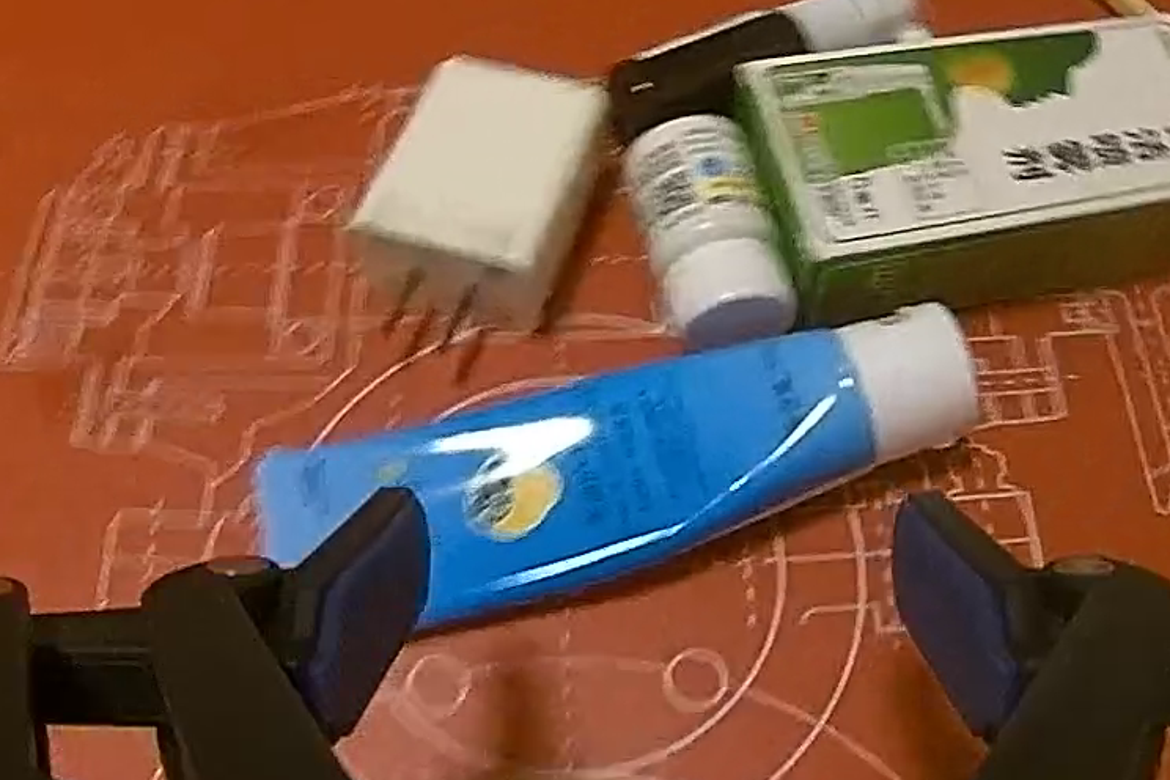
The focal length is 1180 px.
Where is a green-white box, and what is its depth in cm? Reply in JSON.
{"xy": [989, 158], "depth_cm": 24.3}
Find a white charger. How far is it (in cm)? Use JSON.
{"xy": [478, 187], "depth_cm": 24.3}
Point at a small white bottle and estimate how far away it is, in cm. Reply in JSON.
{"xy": [708, 217], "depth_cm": 23.7}
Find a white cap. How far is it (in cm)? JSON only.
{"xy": [920, 379], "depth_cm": 21.4}
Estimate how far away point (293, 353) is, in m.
0.25
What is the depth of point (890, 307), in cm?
24.8
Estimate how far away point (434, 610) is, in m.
0.20
